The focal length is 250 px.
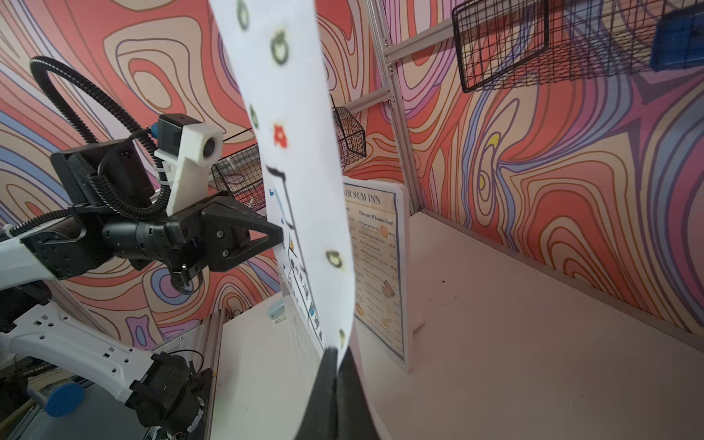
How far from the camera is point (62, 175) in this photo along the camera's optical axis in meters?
0.240

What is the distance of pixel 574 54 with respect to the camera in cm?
36.1

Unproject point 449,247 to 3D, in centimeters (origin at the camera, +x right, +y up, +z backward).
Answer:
(29.2, -6.9, -65.6)

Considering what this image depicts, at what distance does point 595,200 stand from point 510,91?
229 mm

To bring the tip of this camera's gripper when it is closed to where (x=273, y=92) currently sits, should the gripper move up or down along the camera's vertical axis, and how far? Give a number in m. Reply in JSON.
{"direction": "up", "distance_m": 0.080}

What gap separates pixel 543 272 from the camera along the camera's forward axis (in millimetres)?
506

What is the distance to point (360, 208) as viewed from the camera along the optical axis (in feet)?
1.414

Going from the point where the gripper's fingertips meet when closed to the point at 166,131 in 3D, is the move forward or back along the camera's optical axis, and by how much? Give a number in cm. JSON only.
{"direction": "forward", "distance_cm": 12.8}

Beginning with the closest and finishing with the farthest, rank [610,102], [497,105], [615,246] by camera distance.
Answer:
[610,102] < [615,246] < [497,105]

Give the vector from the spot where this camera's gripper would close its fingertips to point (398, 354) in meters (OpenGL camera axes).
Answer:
(0.104, -0.174, -0.345)

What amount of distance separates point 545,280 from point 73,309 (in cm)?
110.9

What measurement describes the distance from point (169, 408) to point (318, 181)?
1.928 ft

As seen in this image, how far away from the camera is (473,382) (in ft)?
1.263

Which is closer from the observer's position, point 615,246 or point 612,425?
point 612,425

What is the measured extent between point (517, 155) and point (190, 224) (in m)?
0.588

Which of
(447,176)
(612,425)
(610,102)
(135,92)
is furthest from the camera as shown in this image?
(447,176)

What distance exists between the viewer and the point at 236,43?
6.5 centimetres

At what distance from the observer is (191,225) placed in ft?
0.775

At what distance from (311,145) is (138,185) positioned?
284 mm

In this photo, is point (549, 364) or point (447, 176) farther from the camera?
point (447, 176)

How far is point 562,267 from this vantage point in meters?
0.505

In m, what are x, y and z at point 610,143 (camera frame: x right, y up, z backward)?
(0.406, 0.107, -0.369)

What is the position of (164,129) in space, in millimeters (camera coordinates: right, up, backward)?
(-159, 76, -224)

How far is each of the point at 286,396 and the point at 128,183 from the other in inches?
16.92

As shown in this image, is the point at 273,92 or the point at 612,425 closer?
the point at 273,92

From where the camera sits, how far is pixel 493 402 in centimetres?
35.8

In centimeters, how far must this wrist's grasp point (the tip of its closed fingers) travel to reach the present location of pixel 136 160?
28.6
